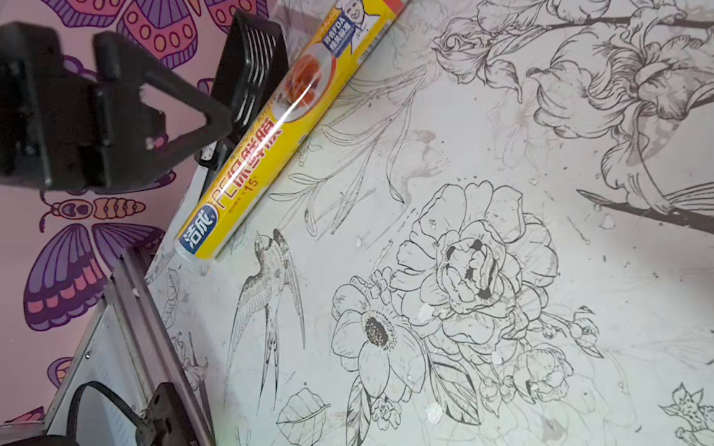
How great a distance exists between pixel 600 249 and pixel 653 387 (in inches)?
2.61

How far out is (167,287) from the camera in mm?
507

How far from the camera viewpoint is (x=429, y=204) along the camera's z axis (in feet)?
0.927

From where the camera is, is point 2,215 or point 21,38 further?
point 2,215

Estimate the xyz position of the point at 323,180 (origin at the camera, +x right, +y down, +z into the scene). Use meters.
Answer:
(-0.025, -0.033, 0.362)

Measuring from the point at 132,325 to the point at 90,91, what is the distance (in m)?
0.400

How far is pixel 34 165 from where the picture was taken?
0.205 metres

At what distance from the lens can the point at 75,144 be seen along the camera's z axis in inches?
8.13

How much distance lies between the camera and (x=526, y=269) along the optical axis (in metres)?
0.226

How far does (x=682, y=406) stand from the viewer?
0.161 meters

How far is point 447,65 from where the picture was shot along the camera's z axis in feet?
0.983

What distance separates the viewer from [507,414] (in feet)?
0.703

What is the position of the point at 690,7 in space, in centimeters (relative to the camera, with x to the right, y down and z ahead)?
(17.2, -10.4, 19.8)

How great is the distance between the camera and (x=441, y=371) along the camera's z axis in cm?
24.8

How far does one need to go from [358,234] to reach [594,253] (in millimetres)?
171

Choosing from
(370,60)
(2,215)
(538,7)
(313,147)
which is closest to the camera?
(538,7)

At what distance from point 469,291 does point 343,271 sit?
0.358 ft

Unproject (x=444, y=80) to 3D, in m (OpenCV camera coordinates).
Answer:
(0.064, -0.095, 0.299)

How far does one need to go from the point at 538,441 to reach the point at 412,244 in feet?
0.450

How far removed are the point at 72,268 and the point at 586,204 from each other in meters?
0.609

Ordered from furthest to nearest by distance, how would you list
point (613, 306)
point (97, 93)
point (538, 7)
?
point (538, 7) → point (97, 93) → point (613, 306)

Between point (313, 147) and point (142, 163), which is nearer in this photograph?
point (142, 163)

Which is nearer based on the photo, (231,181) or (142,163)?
(142,163)
